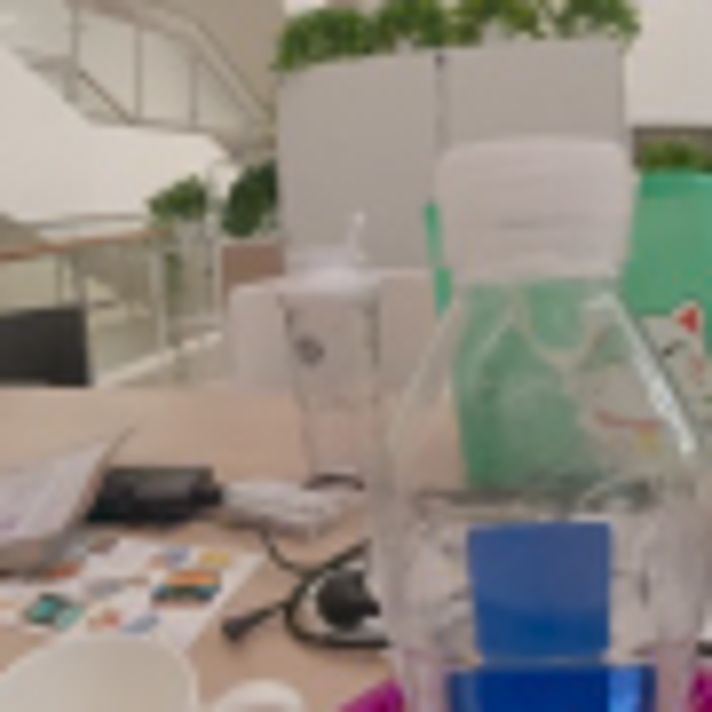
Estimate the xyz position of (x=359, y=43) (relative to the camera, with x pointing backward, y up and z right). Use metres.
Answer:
(-2.871, 1.380, -0.054)

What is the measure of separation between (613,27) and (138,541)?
110.42 inches

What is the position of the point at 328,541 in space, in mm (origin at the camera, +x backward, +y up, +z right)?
(-516, -139, -25)

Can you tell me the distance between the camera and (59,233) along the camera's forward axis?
4431mm

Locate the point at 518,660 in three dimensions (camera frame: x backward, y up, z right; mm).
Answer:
(-86, -41, 20)

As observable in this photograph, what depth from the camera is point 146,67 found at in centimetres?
534.9

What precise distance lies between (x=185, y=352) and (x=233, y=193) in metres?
1.263

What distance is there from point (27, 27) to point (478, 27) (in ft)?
12.150

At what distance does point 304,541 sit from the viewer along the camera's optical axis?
20.41 inches

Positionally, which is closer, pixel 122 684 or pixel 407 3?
pixel 122 684

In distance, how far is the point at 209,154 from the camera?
18.951 ft

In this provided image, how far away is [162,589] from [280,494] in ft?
0.454

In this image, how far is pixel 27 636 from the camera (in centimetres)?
40.3

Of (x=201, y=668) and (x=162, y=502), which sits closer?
(x=201, y=668)

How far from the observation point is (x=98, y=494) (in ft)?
1.967

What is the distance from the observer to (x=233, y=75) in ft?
20.074

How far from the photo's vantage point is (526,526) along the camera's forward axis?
0.274ft

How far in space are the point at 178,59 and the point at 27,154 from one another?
2.049m

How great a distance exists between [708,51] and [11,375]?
22.501 feet

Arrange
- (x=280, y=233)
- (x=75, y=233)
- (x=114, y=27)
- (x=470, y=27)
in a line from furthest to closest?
(x=114, y=27) → (x=75, y=233) → (x=280, y=233) → (x=470, y=27)

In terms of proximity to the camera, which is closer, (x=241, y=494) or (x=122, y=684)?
(x=122, y=684)

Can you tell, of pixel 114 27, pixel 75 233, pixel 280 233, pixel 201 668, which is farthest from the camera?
pixel 114 27

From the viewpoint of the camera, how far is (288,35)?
2.954m
